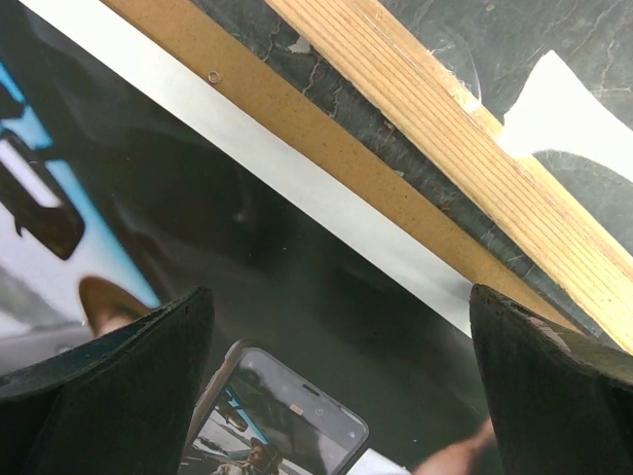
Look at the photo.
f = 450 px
The camera is separated from the brown backing board seen at column 313, row 126 by 5.7 inches.
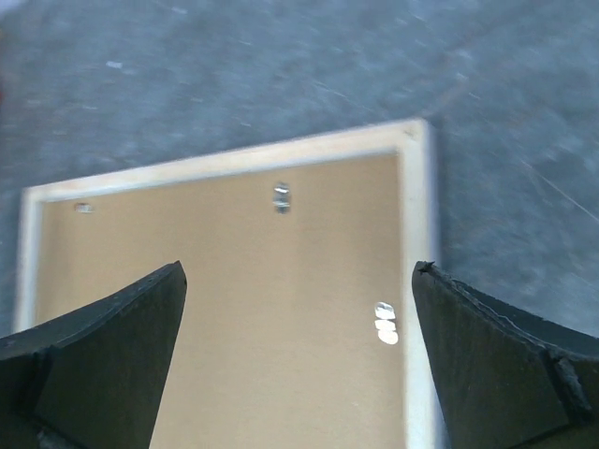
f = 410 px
The camera is separated from the backing board seen at column 235, row 261 by 12.4 inches.
